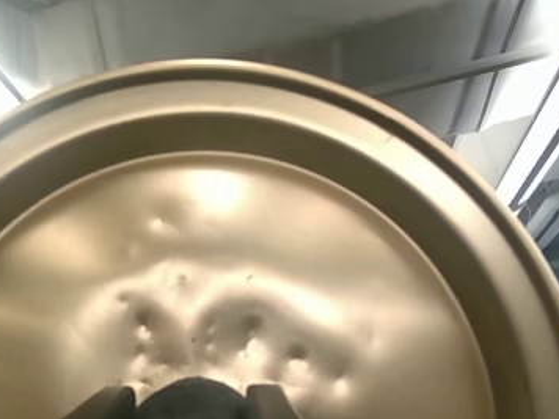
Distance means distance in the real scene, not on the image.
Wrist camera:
How much distance lies between the point at (401,33) and the point at (368,80), point to point? Answer: Straight line: 0.22 m.
What distance separates the point at (509,179) from the camera? Answer: Estimated at 2.86 m.
What is the distance between the camera and the point at (401,33)? Answer: The depth is 2.05 m.
